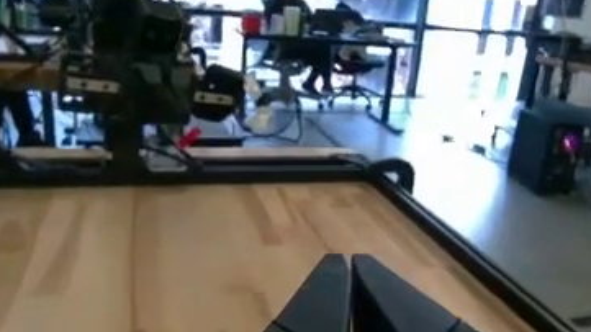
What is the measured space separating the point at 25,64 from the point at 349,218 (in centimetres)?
132.3

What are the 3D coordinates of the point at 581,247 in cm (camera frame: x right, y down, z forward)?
(145.6, 41.6, 264.8)

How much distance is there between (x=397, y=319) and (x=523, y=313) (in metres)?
0.472

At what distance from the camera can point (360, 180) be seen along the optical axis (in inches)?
32.84

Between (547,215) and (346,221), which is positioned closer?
(346,221)

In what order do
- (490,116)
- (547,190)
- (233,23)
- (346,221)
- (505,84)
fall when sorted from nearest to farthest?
(346,221) < (547,190) < (233,23) < (490,116) < (505,84)

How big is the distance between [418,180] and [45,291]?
3167 millimetres

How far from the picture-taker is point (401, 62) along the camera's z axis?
497.0 cm

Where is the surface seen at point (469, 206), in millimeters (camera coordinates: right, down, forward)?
(1014, 240, 3086)

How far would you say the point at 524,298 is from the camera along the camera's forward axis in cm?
49.3

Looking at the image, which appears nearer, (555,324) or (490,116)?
(555,324)

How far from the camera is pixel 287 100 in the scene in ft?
13.261

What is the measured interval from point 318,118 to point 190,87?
4145 mm

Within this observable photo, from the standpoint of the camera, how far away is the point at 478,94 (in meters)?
5.017

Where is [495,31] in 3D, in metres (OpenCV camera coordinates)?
(1.840, -1.231, 4.915)

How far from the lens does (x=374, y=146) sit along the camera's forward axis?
13.448 ft

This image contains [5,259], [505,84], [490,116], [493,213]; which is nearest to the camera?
[5,259]

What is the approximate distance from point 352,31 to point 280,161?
3.714 meters

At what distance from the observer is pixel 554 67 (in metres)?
3.816

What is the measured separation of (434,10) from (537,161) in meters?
2.073

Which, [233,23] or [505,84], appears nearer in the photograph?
[233,23]

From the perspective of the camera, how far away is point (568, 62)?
3.516 m

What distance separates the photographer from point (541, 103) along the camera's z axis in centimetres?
350.2
